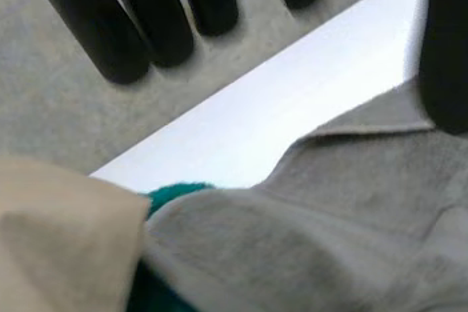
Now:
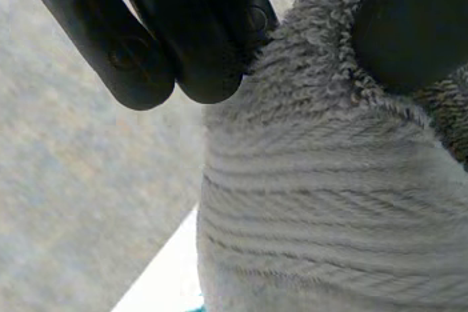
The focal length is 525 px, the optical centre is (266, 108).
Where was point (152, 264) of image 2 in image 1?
[92, 174]
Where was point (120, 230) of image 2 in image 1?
[70, 126]
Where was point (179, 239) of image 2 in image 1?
[127, 155]
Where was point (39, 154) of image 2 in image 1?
[10, 18]
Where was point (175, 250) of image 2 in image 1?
[119, 164]
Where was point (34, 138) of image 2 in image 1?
out of view
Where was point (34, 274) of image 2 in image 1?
out of view
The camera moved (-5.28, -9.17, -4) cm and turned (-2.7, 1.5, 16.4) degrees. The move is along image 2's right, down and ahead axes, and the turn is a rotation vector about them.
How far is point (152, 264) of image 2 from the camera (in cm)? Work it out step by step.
Same point in image 1: (92, 174)
Lens distortion: small
Without the rotation = (92, 174) rotated by (2.7, -1.5, -16.4) degrees = (100, 198)
Disparity in y = 198 - 264 = -66 px
Pixels from centre = 198 - 108 = 90 px
Depth = (focal length · move down - pixels from centre · move ahead) / disparity = (525 · (-9.17) - 90 · (-4)) / (-66) = (-4814.25 - (-360)) / (-66) = -4454.25 / (-66) = 67.5 cm
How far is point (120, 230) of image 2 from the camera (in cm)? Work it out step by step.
Same point in image 1: (70, 126)
Lens distortion: small
Without the rotation = (70, 126) rotated by (2.7, -1.5, -16.4) degrees = (65, 159)
Disparity in y = 159 - 230 = -71 px
Pixels from centre = 159 - 108 = 51 px
Depth = (focal length · move down - pixels from centre · move ahead) / disparity = (525 · (-9.17) - 51 · (-4)) / (-71) = (-4814.25 - (-204)) / (-71) = -4610.25 / (-71) = 64.9 cm
